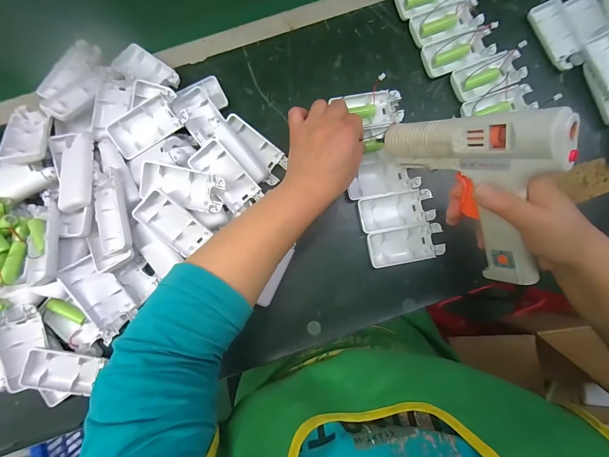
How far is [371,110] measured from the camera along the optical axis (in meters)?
0.39

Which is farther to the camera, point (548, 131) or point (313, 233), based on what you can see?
point (313, 233)

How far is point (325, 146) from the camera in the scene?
12.41 inches

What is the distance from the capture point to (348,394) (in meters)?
0.25

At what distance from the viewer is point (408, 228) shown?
1.251ft

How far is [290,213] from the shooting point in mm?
296

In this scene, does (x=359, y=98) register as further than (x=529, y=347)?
No

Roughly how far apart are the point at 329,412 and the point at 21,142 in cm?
45.6

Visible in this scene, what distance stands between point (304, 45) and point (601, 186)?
0.45 m

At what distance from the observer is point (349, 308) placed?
0.39 m

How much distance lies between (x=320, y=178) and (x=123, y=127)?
0.25m

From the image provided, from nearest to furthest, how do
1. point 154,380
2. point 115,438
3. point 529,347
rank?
1. point 115,438
2. point 154,380
3. point 529,347

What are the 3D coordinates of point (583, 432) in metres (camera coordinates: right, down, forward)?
(0.191, 0.140, 0.204)

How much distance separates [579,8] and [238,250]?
58.1 cm

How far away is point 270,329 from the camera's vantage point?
38.4 centimetres

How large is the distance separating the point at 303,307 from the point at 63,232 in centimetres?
30.3

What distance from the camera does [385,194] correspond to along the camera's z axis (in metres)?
0.39

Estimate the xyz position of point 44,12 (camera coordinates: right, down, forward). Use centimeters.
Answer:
(-40.0, -33.2, 45.7)

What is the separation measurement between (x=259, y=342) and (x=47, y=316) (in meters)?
0.27

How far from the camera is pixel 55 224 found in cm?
33.9

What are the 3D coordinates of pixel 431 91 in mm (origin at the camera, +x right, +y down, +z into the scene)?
(176, -190, 411)

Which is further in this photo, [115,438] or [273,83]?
[273,83]

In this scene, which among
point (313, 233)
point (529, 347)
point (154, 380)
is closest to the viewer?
point (154, 380)
